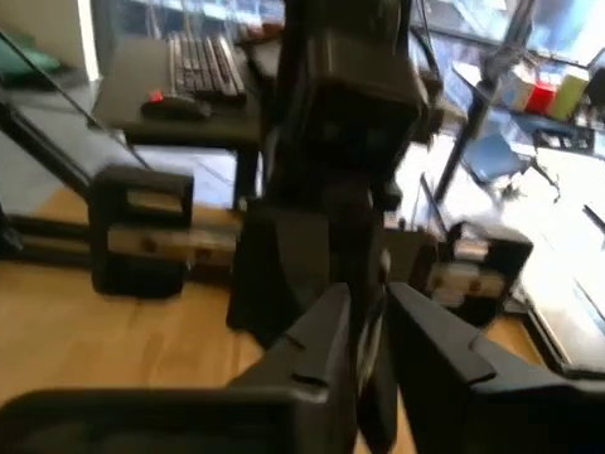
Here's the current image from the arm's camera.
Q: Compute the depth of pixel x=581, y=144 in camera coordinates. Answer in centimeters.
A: 280.2
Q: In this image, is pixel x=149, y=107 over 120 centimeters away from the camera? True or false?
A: false
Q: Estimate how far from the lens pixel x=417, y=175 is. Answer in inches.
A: 115.9
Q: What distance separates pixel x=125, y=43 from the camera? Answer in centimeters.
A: 109.5
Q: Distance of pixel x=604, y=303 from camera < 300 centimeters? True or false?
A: true
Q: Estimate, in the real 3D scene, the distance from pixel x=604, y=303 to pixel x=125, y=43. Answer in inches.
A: 96.5
